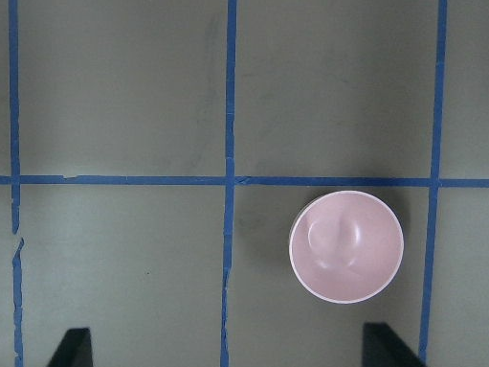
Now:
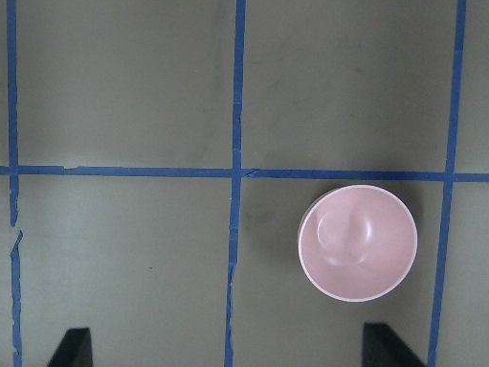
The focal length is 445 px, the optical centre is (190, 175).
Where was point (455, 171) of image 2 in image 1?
[440, 176]
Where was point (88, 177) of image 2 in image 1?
[87, 186]
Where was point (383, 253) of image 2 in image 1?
[371, 256]
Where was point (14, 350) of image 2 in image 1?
[16, 354]
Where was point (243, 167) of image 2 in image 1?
[236, 174]
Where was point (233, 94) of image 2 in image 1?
[226, 105]
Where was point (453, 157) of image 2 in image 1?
[437, 164]
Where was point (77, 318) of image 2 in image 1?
[77, 323]
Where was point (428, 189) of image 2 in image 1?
[414, 194]
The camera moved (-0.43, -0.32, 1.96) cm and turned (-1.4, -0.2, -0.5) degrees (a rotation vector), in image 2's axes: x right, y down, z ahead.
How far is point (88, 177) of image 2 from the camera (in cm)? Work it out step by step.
Same point in image 1: (87, 186)
Lens distortion: small
Without the rotation = (87, 186) rotated by (1.4, 0.2, 0.5) degrees = (89, 174)
Shift in y = 174 − 177 = -3 px, too small to triangulate
Depth by eye ≈ 48.6 cm
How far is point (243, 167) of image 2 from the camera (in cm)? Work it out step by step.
Same point in image 1: (236, 174)
Lens distortion: small
Without the rotation = (236, 174) rotated by (1.4, 0.2, 0.5) degrees = (238, 164)
Shift in x = 238 − 243 = -5 px, too small to triangulate
Depth by eye ≈ 48.8 cm
